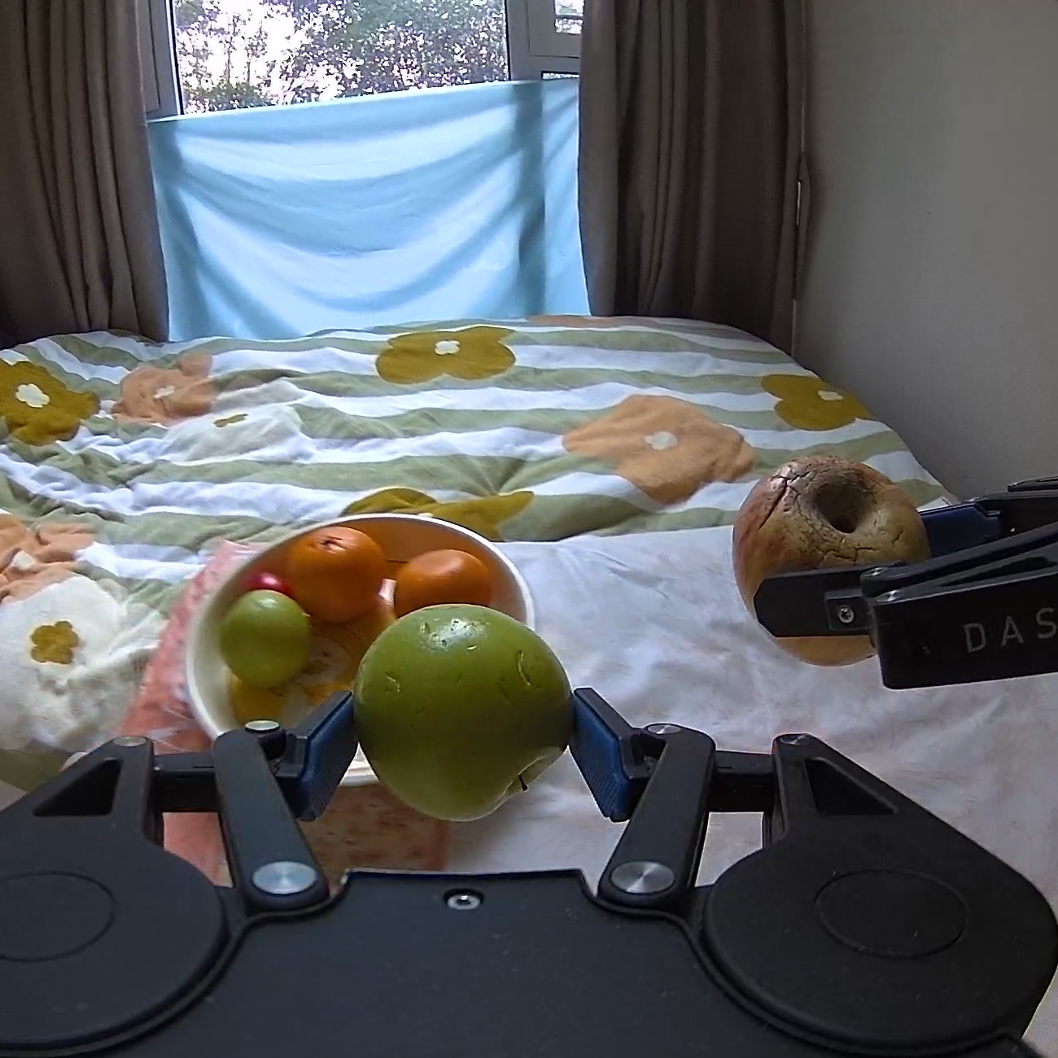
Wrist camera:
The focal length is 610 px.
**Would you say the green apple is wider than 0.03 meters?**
yes

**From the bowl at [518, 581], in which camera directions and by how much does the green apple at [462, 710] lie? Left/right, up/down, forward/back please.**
0.032 meters left, 0.021 meters down, 0.226 meters back

